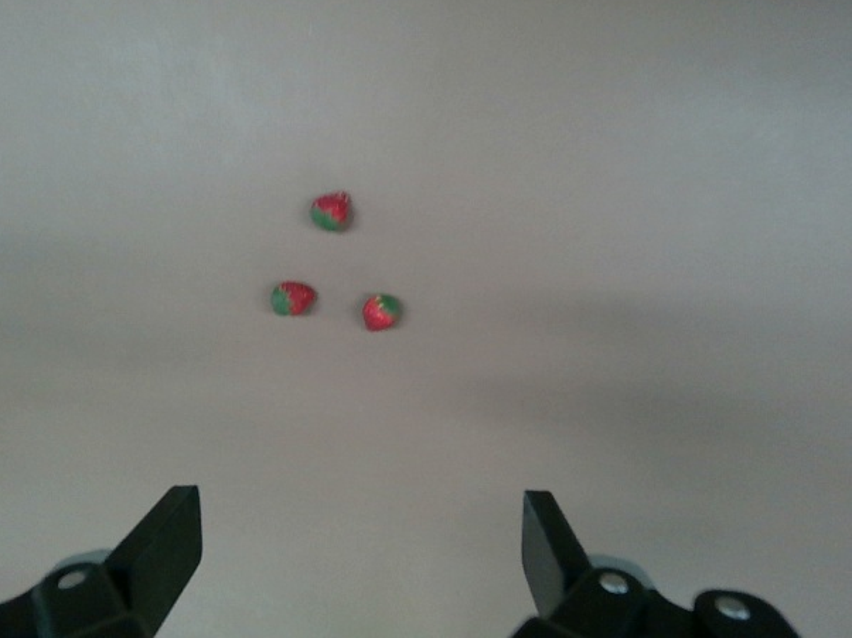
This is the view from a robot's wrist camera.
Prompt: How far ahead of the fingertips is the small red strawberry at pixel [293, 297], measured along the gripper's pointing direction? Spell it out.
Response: Thirty-three centimetres.

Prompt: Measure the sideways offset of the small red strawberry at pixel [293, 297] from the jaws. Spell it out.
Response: Eight centimetres left.

